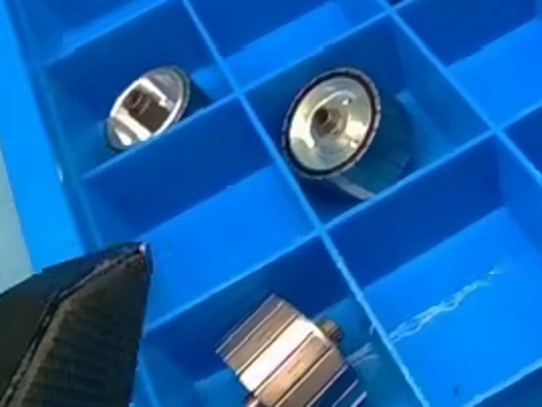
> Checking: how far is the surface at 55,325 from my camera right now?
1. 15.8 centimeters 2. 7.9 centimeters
2
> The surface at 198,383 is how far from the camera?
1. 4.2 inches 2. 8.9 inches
2
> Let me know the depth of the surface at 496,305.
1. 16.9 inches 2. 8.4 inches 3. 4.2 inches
2
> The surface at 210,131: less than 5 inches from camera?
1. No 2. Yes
1
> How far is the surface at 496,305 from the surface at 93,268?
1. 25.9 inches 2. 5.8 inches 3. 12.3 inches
2
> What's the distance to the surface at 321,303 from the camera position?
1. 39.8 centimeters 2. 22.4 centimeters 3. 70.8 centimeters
2
